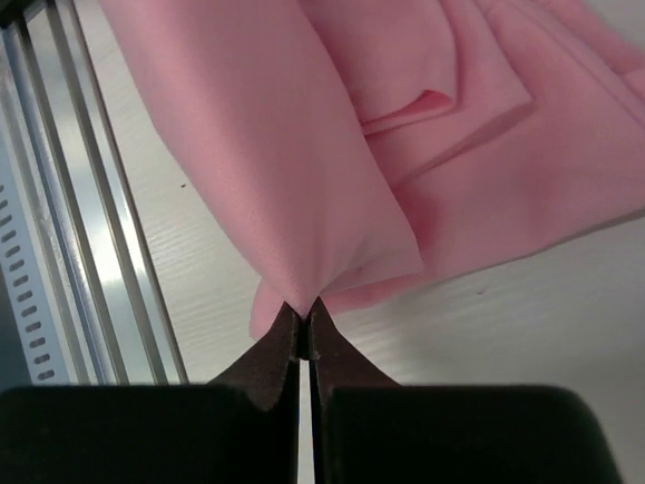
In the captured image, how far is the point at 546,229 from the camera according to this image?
6.53 inches

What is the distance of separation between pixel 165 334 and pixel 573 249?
203 millimetres

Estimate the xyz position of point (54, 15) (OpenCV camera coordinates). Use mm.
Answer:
(-170, -144, 270)

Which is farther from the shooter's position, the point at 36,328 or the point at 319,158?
the point at 36,328

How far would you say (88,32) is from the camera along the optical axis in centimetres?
25.9

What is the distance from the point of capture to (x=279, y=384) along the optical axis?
0.260 ft

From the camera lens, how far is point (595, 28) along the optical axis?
0.16 metres

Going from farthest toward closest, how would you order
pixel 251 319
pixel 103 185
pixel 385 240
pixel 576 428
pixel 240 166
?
pixel 103 185
pixel 251 319
pixel 385 240
pixel 240 166
pixel 576 428

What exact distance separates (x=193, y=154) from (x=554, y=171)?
13.2cm

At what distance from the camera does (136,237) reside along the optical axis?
0.25 metres

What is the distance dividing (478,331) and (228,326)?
0.400ft

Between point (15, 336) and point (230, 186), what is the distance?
0.25m

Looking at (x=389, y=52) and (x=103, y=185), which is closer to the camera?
(x=389, y=52)

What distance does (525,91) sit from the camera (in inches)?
6.50

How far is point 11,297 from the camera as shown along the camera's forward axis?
0.958 ft

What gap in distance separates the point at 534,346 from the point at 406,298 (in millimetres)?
52

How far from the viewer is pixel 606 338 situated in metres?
0.16

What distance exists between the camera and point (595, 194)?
0.16m

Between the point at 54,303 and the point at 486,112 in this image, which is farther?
the point at 54,303

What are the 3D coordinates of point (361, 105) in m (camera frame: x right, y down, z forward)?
(0.017, -0.059, 0.189)

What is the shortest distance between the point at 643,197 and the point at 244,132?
14.0 cm

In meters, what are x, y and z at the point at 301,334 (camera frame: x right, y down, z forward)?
(-0.006, 0.025, 0.117)

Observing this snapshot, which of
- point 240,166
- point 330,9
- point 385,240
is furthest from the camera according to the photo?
point 330,9
